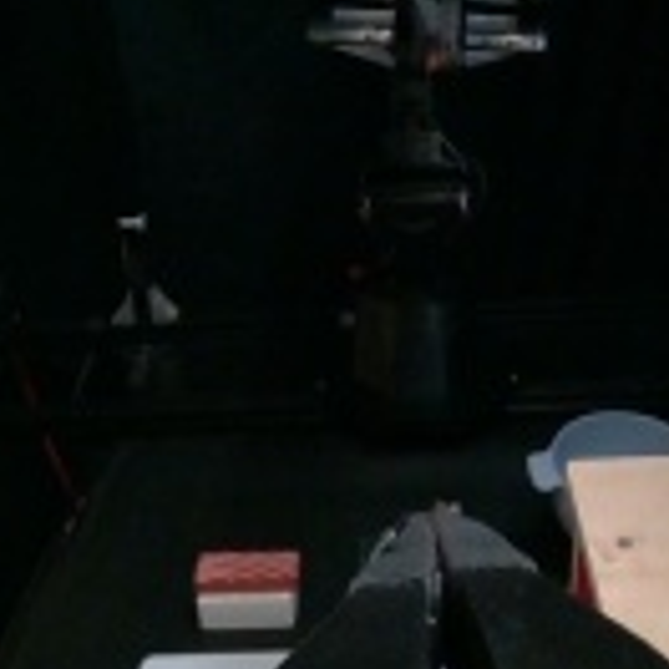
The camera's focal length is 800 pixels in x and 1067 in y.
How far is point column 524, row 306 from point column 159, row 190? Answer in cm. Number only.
43.2
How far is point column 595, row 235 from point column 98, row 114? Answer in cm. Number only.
57.2
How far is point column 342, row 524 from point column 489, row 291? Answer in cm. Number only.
37.5
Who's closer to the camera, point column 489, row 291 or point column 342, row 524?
point column 342, row 524
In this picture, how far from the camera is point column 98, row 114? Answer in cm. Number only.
91.9
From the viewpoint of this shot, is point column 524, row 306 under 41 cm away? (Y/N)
N
